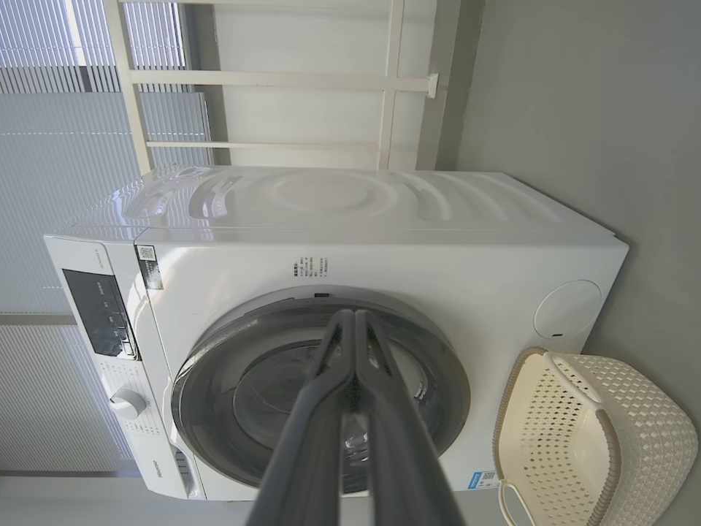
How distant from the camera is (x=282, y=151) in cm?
122.8

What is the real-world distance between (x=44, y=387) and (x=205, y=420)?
1632mm

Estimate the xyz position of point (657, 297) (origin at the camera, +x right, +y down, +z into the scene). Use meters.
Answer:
(0.417, 0.047, 0.487)

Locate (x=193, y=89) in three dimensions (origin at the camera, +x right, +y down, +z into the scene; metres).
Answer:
(-0.492, -0.543, 1.105)

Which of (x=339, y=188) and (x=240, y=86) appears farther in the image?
(x=240, y=86)

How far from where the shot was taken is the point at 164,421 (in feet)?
1.961

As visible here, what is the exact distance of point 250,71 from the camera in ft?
3.425

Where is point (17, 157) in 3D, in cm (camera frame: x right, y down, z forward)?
(-110.7, -35.2, 113.7)

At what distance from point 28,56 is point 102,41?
0.237 m

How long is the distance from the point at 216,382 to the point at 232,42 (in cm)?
102.6

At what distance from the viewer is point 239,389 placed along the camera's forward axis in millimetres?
567

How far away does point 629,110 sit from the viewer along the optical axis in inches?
20.89

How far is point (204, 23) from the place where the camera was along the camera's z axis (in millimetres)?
1049

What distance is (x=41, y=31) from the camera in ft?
3.258

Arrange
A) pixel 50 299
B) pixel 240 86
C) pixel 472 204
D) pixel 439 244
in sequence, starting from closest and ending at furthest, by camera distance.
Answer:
1. pixel 439 244
2. pixel 472 204
3. pixel 240 86
4. pixel 50 299

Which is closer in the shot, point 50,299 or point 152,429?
point 152,429

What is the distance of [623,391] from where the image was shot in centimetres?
42.1

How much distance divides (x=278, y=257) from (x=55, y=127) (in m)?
1.160

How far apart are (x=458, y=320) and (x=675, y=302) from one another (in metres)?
0.272

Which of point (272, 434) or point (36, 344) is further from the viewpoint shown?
point (36, 344)

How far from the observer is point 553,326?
0.557 m

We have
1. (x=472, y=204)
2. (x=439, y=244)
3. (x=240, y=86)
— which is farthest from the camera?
(x=240, y=86)

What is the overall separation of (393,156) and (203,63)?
68.8 cm
